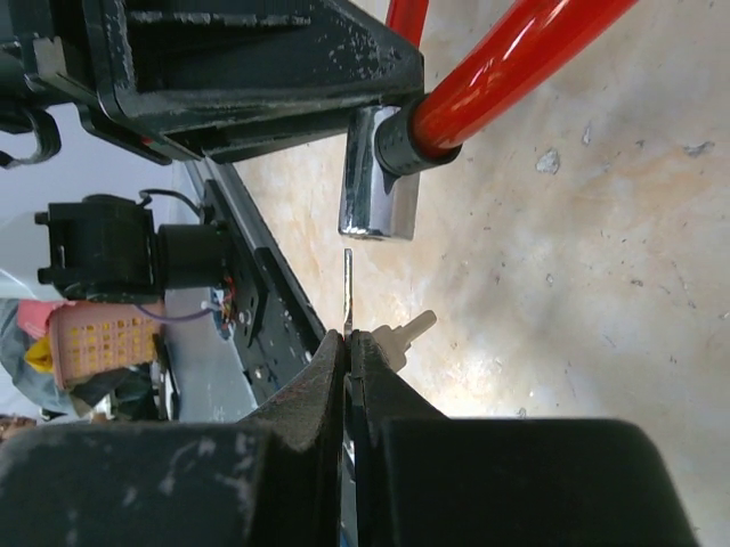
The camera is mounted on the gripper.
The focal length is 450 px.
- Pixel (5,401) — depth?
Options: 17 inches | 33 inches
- 33 inches
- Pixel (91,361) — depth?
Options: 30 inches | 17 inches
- 30 inches
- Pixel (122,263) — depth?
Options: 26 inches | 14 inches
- 14 inches
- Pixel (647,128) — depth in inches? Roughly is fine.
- 5 inches.
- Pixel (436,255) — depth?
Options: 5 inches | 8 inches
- 8 inches
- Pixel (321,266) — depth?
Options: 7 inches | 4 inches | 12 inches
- 12 inches
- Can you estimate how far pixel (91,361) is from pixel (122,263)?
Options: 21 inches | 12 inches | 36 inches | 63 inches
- 21 inches
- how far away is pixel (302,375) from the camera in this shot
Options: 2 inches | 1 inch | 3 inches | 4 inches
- 4 inches
